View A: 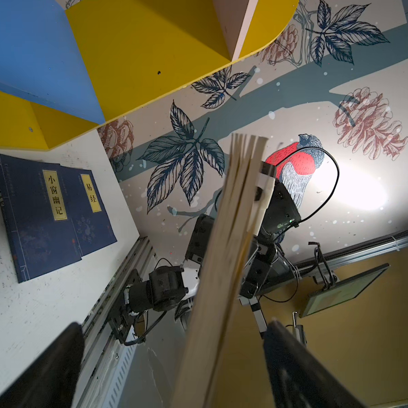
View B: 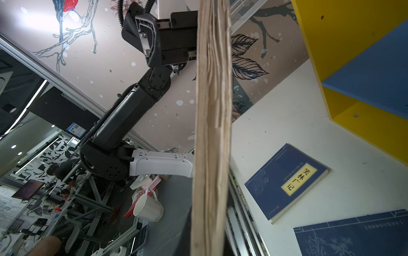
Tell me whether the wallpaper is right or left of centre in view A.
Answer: Right
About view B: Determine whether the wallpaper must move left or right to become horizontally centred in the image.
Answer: Right
